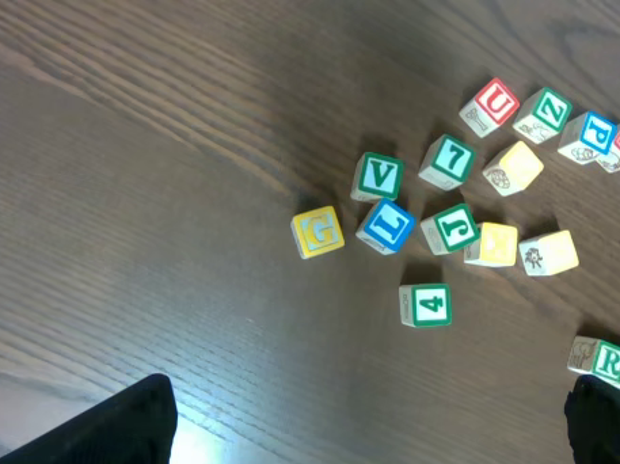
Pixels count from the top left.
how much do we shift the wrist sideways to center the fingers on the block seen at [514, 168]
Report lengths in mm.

It's 116 millimeters right.

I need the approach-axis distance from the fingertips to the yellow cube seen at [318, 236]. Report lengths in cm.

Roughly 20.9 centimeters ahead of the tips.

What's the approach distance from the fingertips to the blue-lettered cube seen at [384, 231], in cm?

It's 22.1 centimeters.

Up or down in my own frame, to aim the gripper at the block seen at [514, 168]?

In the end effector's frame, pointing straight at the block seen at [514, 168] requires the gripper to move down.

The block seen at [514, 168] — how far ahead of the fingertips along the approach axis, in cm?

About 26.9 centimeters.

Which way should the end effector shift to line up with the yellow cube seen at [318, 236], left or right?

Pretty sure it's left.

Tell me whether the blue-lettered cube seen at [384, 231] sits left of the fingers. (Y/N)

N.

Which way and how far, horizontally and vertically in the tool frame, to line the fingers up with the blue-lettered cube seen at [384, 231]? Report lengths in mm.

You'd move 12 millimeters right and 60 millimeters down.

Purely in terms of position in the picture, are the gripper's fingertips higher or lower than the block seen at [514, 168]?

The gripper's fingertips are lower in the picture.

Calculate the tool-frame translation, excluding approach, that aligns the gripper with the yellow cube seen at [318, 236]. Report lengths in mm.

It's 35 millimeters left and 59 millimeters down in the gripper's frame.

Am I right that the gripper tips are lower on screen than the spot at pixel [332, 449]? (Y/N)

N.

